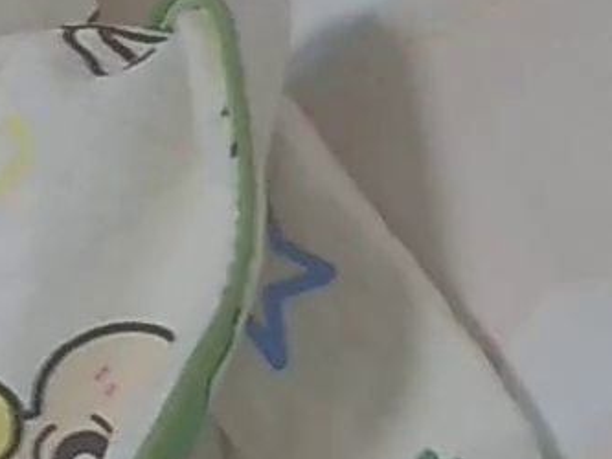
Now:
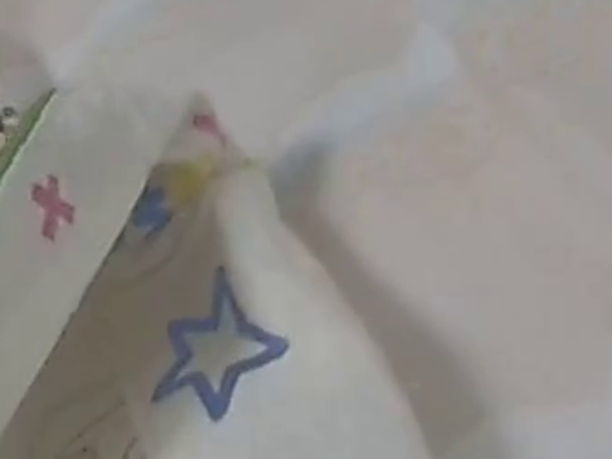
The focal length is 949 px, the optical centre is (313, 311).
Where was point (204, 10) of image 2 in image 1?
out of view
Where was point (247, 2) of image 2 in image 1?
out of view
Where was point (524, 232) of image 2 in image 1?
out of view
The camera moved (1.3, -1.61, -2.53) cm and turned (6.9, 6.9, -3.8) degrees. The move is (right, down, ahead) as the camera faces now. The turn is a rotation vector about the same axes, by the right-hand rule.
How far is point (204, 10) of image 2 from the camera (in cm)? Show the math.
In image 1: out of view, so can't triangulate
Depth by eye: about 20.8 cm
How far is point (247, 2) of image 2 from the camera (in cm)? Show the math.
In image 1: out of view, so can't triangulate
Depth by eye: about 20.1 cm
